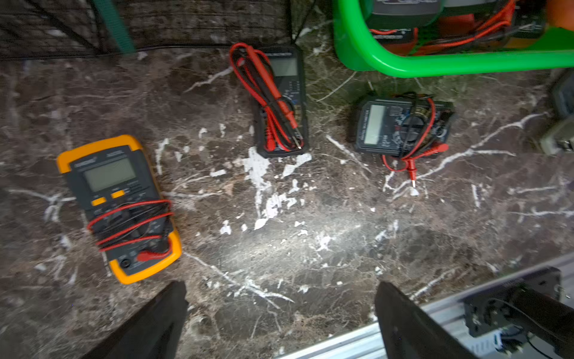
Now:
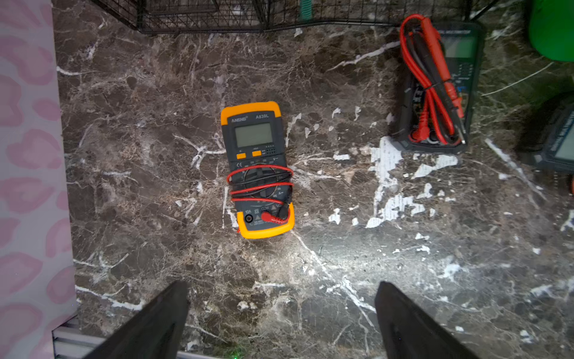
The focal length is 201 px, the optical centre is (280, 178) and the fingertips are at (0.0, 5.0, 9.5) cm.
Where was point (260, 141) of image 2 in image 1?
[119, 180]
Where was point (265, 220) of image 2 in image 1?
[143, 260]
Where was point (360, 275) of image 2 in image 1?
[259, 271]
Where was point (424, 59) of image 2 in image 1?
[257, 81]
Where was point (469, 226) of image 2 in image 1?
[330, 204]
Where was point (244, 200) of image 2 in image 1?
[114, 247]
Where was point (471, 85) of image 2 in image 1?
[301, 97]
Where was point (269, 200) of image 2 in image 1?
[145, 238]
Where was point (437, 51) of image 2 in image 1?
[266, 75]
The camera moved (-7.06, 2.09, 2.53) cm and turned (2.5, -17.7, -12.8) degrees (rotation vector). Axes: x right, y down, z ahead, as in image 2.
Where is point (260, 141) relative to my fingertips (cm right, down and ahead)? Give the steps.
In image 1: (119, 180)
Lens distortion: small
Corrected for the turn = (119, 180) rotated by (-2.5, 17.7, 12.8) degrees = (205, 164)
Parallax in x = 205 − 260 = -55 px
Pixels from centre = 205 − 280 = -75 px
Depth = (focal length × move right − pixels from centre × move ahead) ÷ parallax = (201 × (-7.06) − (-75) × 2.53) ÷ (-55) = (-1419.06 − (-189.75)) ÷ (-55) = -1229.31 ÷ (-55) = 22.4 cm
Right of the camera ≈ -2.3 cm
Down from the camera ≈ -3.9 cm
Offset = (right, down, depth) − fingertips = (-2.3, -3.9, 22.4) − (0.0, 5.0, 9.5) = (-2.3, -8.9, 12.9) cm
Is that point where the fingertips would close? no
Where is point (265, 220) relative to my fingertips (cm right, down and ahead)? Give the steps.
In image 1: (143, 260)
Lens distortion: small
Corrected for the turn = (143, 260) rotated by (-2.5, 17.7, 12.8) degrees = (206, 235)
Parallax in x = 206 − 265 = -59 px
Pixels from centre = 206 − 280 = -74 px
Depth = (focal length × move right − pixels from centre × move ahead) ÷ parallax = (201 × (-7.06) − (-74) × 2.53) ÷ (-59) = (-1419.06 − (-187.22)) ÷ (-59) = -1231.84 ÷ (-59) = 20.9 cm
Right of the camera ≈ -1.6 cm
Down from the camera ≈ 4.0 cm
Offset = (right, down, depth) − fingertips = (-1.6, 4.0, 20.9) − (0.0, 5.0, 9.5) = (-1.6, -1.0, 11.4) cm
Is that point where the fingertips would close? no
